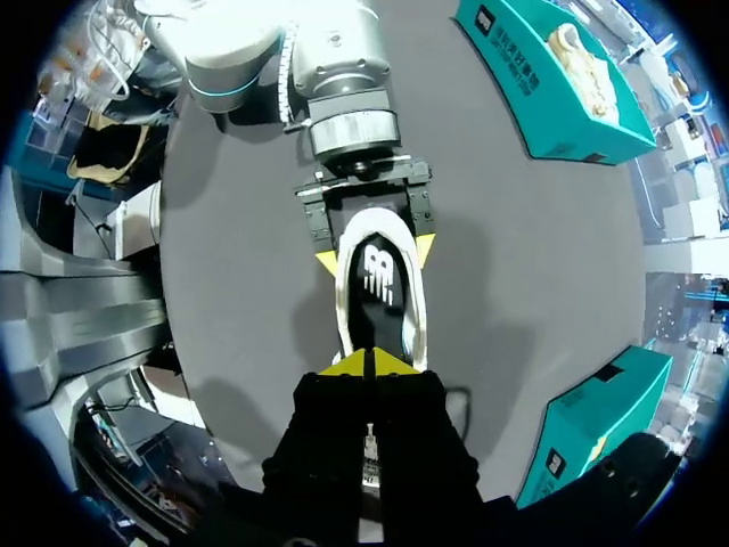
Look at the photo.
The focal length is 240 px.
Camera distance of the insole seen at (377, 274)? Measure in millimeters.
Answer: Maybe 247 millimeters.
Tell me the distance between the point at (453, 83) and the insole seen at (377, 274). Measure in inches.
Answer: My estimate is 12.8 inches.
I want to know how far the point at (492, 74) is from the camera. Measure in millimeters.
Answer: 289 millimeters.
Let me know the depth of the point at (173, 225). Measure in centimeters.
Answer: That's 29.8 centimeters.
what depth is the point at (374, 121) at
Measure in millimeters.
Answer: I'd estimate 146 millimeters.
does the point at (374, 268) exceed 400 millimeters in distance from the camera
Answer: no
